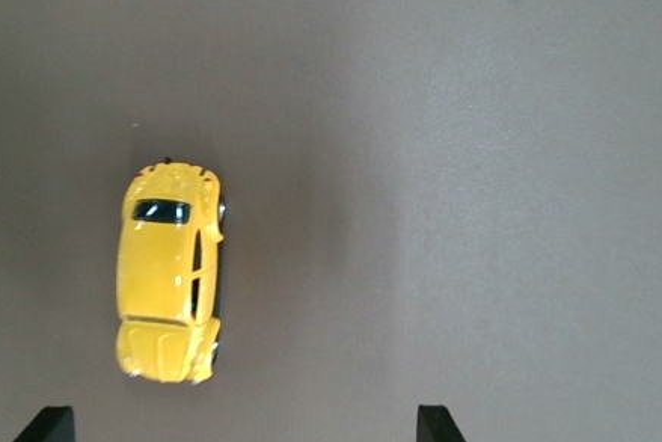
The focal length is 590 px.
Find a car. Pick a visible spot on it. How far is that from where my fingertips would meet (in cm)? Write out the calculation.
Where the fingertips would meet: pixel (246, 417), depth ~ 16.4 cm
Car: pixel (171, 275), depth ~ 25.4 cm
Forward = object depth - fingertip depth = 25.4 - 16.4 = 9.0 cm
Right of the fingertips ~ -3.9 cm
Down from the fingertips ~ -2.8 cm
Straight-line distance = sqrt(forward**2 + right**2 + down**2) = sqrt(9.0**2 + (-3.9)**2 + (-2.8)**2) = 10.2 cm
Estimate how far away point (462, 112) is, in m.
0.27
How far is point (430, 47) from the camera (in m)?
0.27
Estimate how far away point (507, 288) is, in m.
0.27
